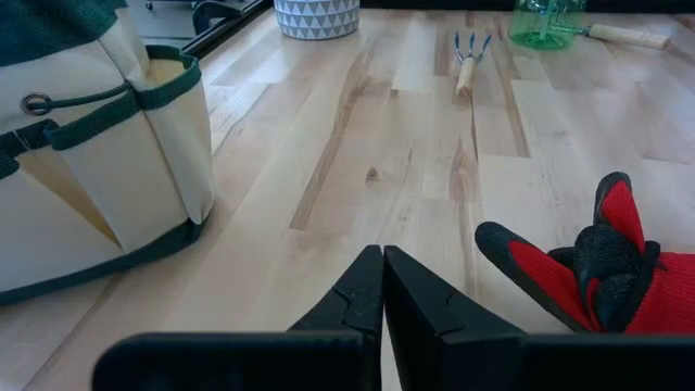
What distance separates the surface at (x=492, y=272) from the camera?
a. 19.7 centimetres
b. 8.9 centimetres
c. 13.2 centimetres
d. 29.4 centimetres
Answer: a.
What distance separates the surface at (x=584, y=120) from the camera?
a. 30.0 centimetres
b. 49.0 centimetres
Answer: a.
What distance separates the surface at (x=171, y=126) from the camera?
a. 18.8 centimetres
b. 28.2 centimetres
Answer: a.
